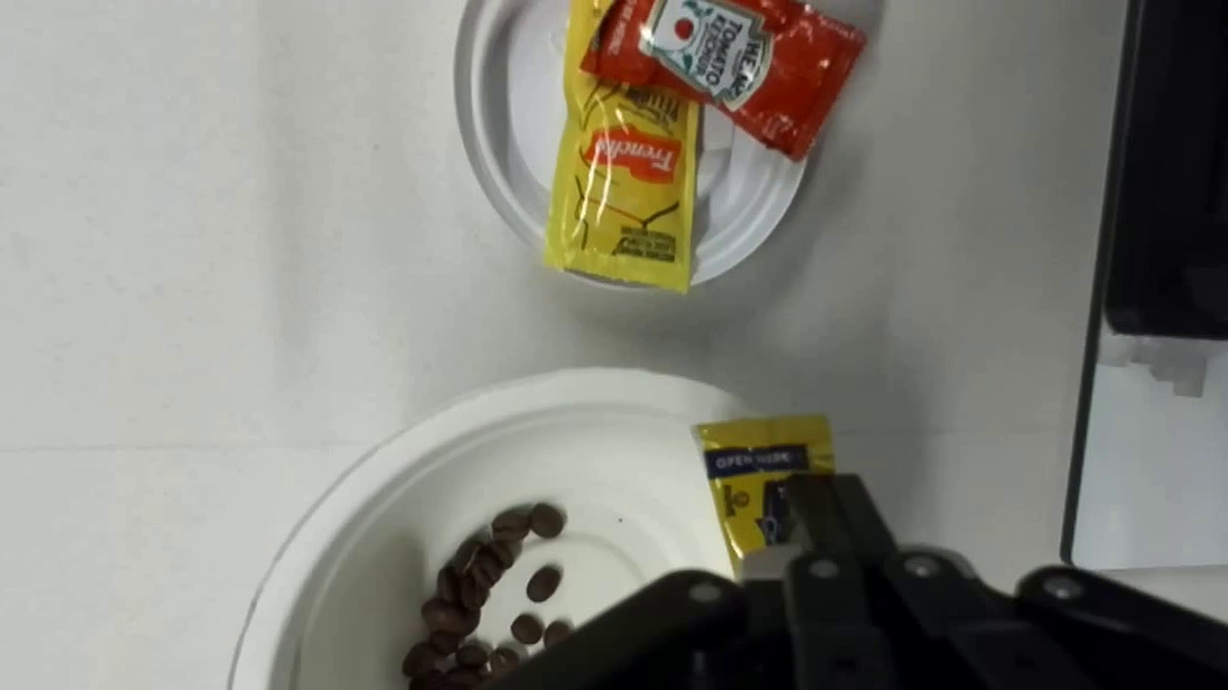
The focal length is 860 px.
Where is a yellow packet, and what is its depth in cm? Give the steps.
Pixel: (622, 188)
Endpoints: (560, 138), (697, 152)
Apparent span = √((697 - 560)² + (152 - 138)²) = 138 px
Real span ≈ 3.4 cm
Distance = focal length × real span / apparent span = 860 × 3.4 / 138 = 21.2 cm
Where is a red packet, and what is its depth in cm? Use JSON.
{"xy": [727, 63], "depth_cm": 21.1}
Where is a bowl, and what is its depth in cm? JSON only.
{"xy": [262, 688], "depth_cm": 18.6}
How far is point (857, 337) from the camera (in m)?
0.26
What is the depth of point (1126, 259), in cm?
26.9
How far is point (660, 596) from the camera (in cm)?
11.9
